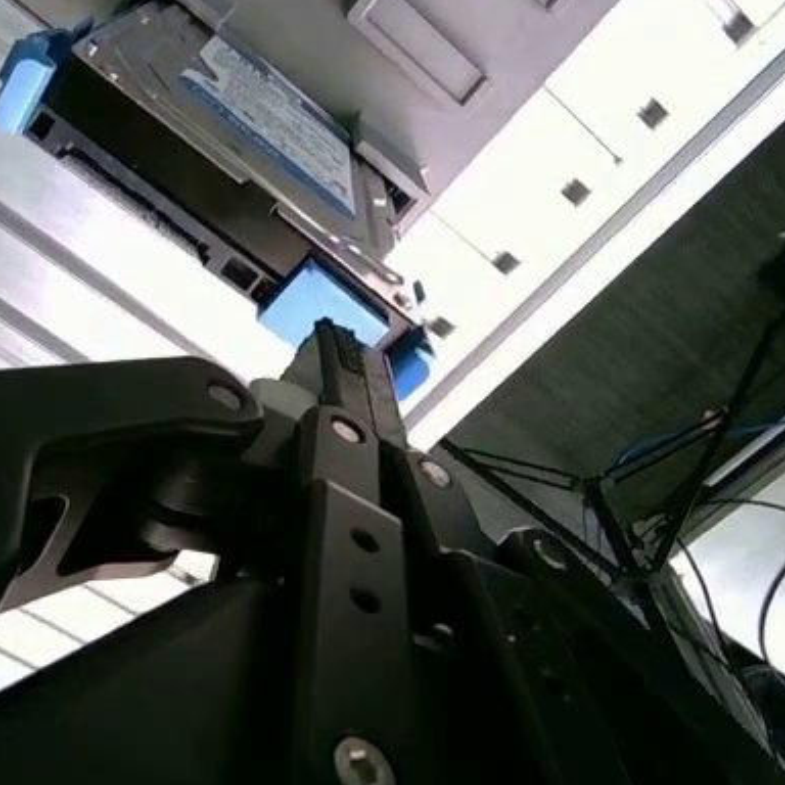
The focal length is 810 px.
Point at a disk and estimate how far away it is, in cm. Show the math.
Pixel: (244, 117)
Edge pixels: (116, 18), (392, 230)
Span in pixels = √((392 - 116)² + (230 - 18)²) = 348 px
Actual span ≈ 9.4 cm
Distance = focal length × actual span / span in pixels = 810 × 9.4 / 348 = 21.9 cm
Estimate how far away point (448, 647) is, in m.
0.090
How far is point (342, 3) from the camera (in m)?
0.287
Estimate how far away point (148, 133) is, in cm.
17.4
